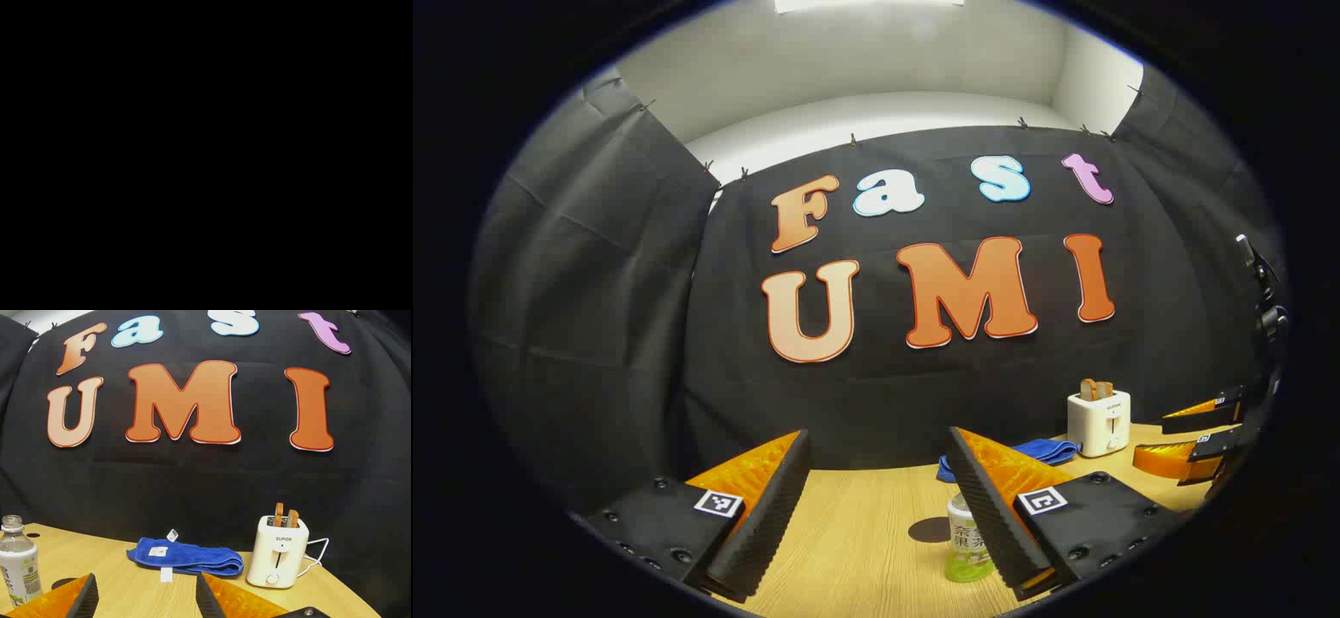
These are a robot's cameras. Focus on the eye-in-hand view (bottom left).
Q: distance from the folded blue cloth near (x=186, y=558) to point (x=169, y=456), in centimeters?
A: 35.5 cm
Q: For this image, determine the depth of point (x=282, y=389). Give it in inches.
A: 24.1 in
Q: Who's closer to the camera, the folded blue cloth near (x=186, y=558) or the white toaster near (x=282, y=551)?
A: the white toaster
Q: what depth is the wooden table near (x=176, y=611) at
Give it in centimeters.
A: 30.2 cm
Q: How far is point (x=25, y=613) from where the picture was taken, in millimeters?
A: 50 mm
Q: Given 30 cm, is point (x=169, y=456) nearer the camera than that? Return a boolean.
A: false
